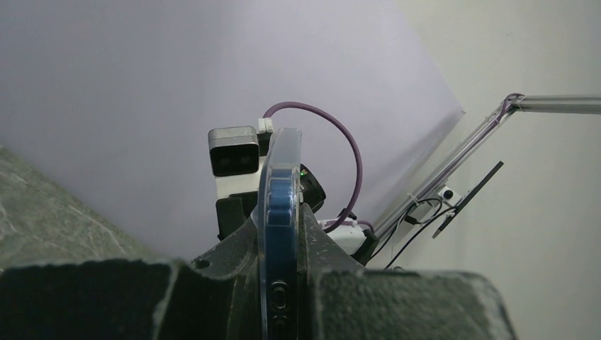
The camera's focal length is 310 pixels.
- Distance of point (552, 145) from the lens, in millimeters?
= 1087
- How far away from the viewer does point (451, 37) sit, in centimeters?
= 89.7
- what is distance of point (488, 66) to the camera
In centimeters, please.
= 95.0
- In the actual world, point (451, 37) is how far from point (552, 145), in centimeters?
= 58.4
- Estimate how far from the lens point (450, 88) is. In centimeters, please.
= 90.3
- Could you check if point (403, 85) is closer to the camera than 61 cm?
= No
